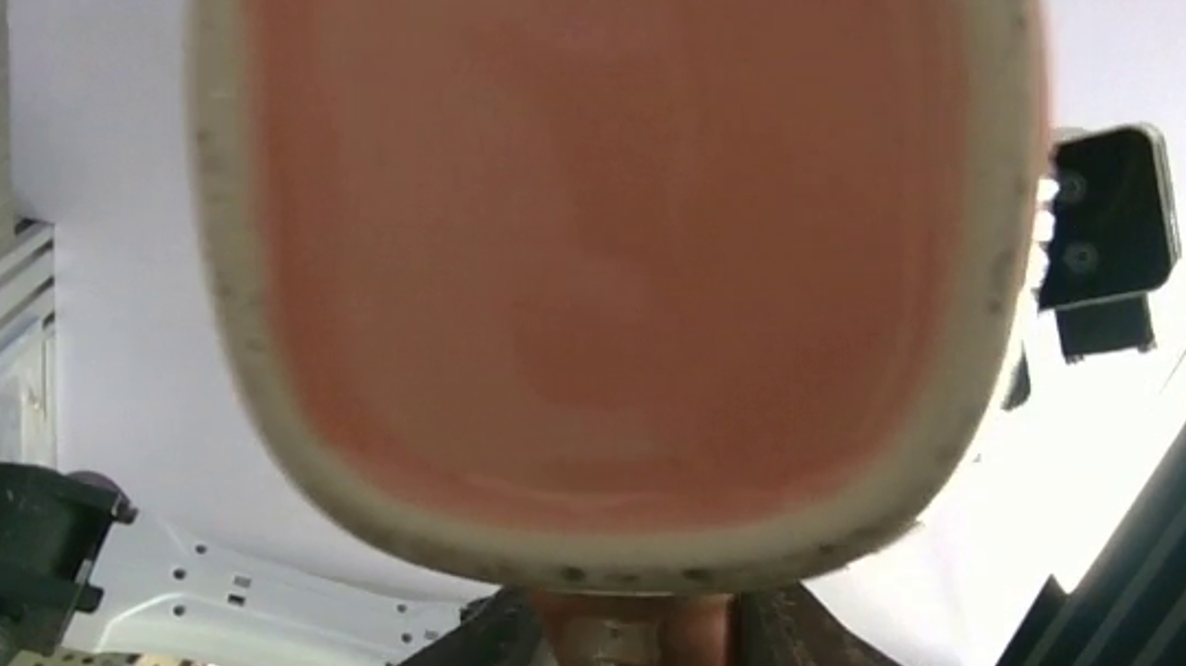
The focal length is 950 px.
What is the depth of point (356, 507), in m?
0.07
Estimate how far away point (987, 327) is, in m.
0.06
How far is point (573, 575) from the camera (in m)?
0.07
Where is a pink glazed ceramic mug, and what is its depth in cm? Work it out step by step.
Position in the image: (621, 152)
Opposite edges: (231, 354), (1007, 354)
Size in pixels = 1007 - 231 = 776 px
Real size ≈ 5.4 cm
Distance = focal length × real size / size in pixels = 950 × 5.4 / 776 = 6.6 cm
